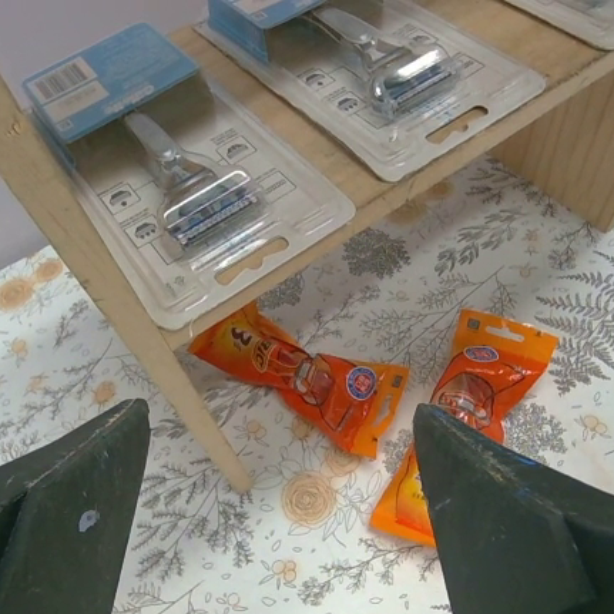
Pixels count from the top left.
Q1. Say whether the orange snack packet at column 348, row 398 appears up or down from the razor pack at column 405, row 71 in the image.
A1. down

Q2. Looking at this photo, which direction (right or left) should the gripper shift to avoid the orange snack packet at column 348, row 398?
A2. left

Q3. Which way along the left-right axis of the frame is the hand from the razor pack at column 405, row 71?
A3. left

